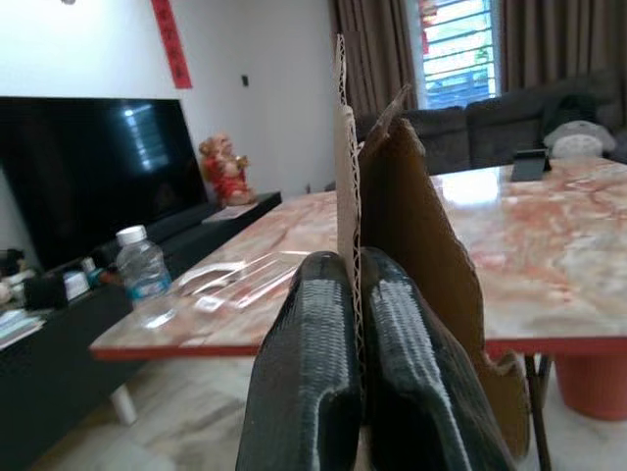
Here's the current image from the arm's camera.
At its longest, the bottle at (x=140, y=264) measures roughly 13.3 cm.
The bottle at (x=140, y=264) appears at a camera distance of 50.6 cm.
